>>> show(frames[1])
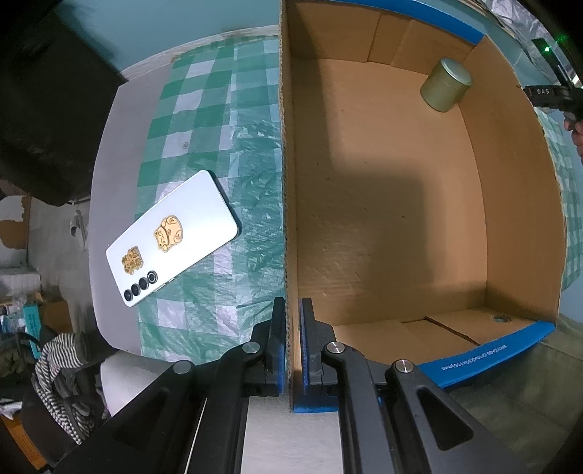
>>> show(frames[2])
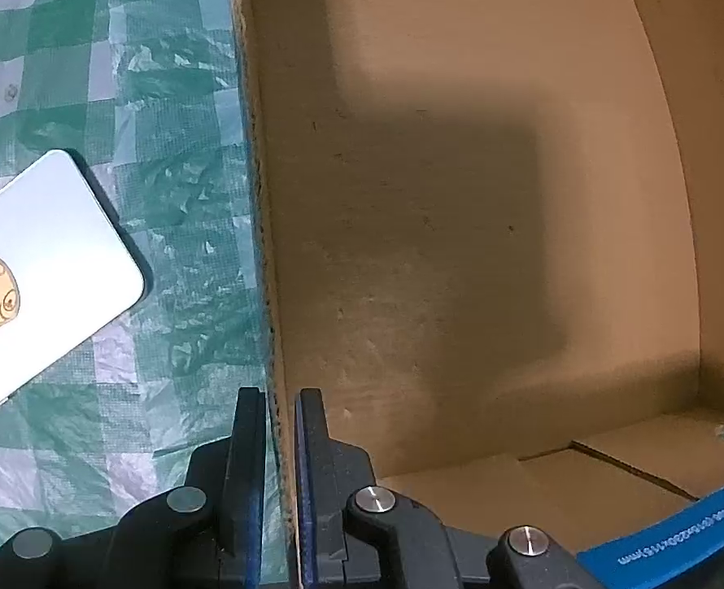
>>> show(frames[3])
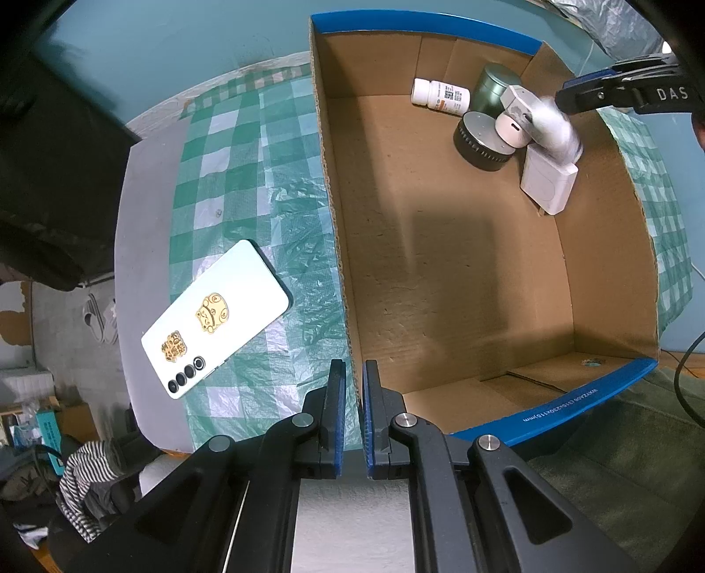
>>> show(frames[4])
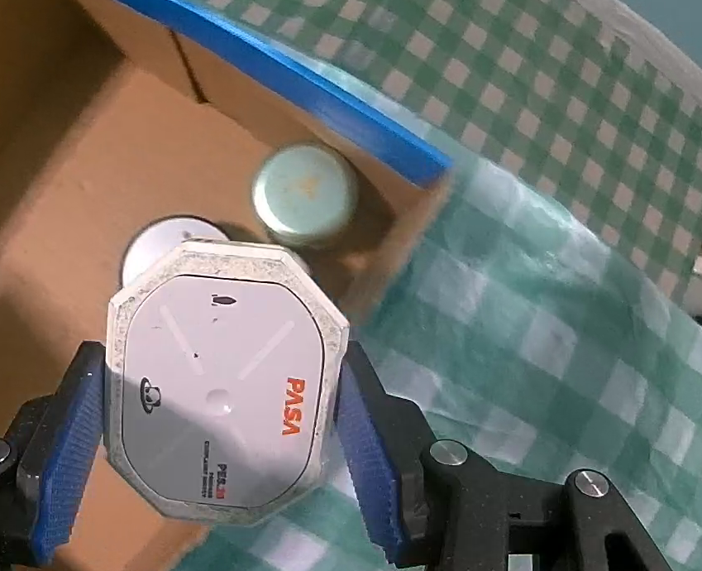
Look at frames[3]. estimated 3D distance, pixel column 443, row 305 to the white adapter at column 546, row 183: 15 centimeters
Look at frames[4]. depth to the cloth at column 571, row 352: 28 centimeters
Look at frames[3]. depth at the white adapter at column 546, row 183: 18 centimeters
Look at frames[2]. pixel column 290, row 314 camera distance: 19 centimeters
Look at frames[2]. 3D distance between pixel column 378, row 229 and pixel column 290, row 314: 5 centimeters
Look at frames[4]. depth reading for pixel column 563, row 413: 28 centimeters
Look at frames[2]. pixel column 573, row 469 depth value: 18 centimeters
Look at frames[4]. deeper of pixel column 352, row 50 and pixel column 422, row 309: pixel column 352, row 50
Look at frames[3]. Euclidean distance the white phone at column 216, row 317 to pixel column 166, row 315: 6 centimeters
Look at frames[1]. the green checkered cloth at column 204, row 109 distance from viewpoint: 20 centimeters
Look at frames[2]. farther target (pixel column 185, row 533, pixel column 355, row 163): pixel column 355, row 163
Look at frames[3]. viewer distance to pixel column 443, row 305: 21 centimeters
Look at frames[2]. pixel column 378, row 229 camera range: 19 centimeters
